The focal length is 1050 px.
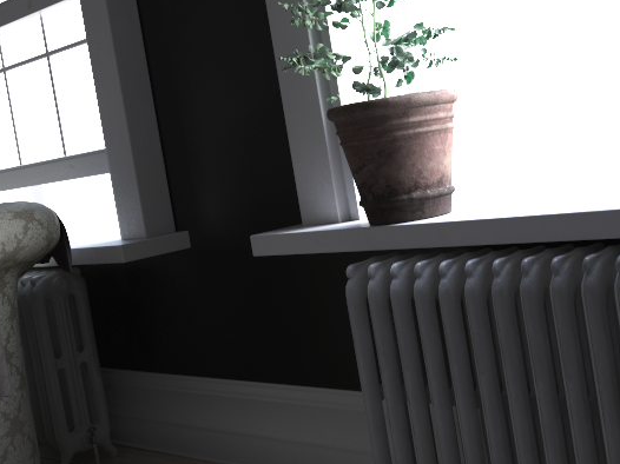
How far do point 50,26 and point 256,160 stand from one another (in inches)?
55.8

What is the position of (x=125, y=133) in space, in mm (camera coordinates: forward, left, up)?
(4064, 701, 378)

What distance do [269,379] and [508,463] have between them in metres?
1.45

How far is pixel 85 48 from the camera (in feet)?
14.4

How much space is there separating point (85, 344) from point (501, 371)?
2.32 m

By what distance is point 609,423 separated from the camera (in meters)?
2.30

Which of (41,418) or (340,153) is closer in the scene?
(340,153)

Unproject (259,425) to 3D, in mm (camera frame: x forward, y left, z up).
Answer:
(3939, 181, -717)

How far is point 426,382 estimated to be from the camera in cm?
293

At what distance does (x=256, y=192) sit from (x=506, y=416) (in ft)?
4.46

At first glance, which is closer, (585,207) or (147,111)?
(585,207)

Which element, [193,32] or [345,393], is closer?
[345,393]

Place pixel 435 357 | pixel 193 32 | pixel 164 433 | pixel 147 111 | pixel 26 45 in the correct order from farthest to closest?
pixel 26 45 → pixel 164 433 → pixel 147 111 → pixel 193 32 → pixel 435 357

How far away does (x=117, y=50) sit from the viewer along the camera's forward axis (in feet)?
13.2

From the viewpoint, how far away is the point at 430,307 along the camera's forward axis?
8.79 ft

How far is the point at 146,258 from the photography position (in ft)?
14.3

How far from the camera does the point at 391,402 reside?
2.83 m

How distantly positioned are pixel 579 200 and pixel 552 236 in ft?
0.81

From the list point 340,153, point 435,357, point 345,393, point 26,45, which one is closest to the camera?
point 435,357

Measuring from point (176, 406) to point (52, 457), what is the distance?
74 cm

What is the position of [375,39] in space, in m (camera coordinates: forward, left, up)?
(2.92, -0.18, 0.54)

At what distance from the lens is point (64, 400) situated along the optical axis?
14.7 ft

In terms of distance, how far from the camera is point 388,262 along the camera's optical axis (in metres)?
2.85
